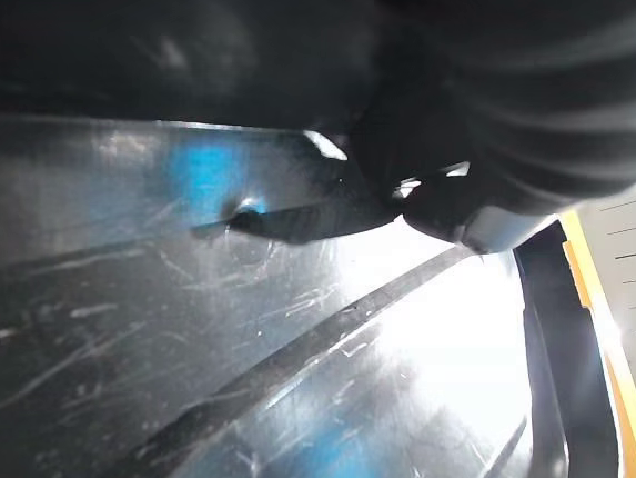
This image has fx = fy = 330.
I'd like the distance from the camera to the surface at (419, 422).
11.0 cm
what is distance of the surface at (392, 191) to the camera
11.5 cm
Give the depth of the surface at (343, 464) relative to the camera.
8.6 cm
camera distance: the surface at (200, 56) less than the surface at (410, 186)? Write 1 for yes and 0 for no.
1
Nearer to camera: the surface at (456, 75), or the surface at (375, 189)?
the surface at (456, 75)
